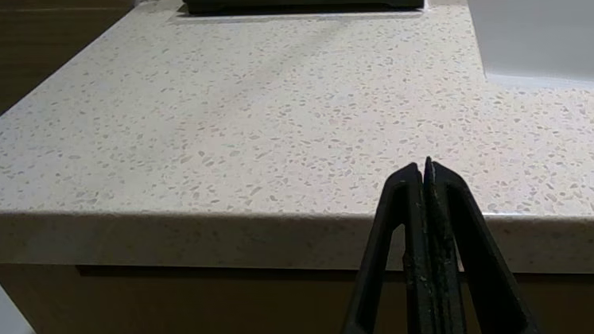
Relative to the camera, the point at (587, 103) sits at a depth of 11.8in.
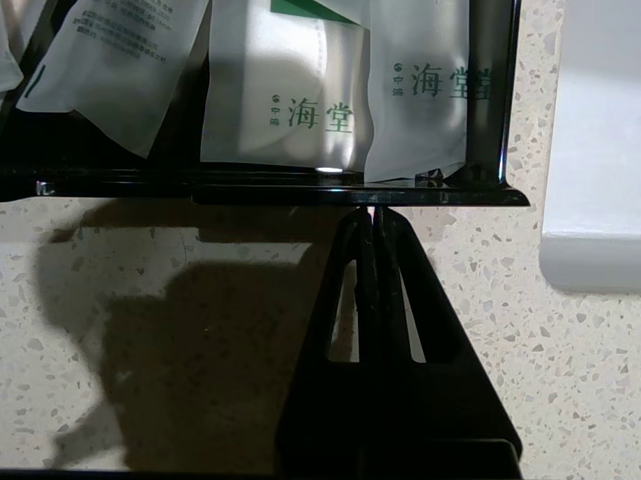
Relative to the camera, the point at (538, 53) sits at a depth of 6.5in.
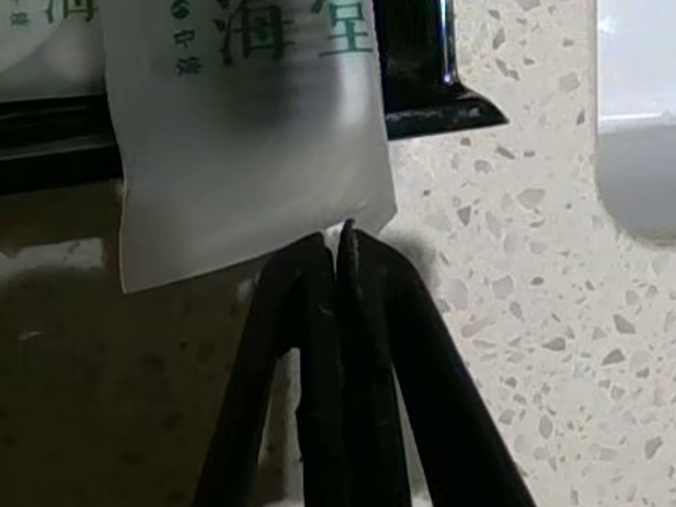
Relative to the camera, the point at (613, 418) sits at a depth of 8.3in.
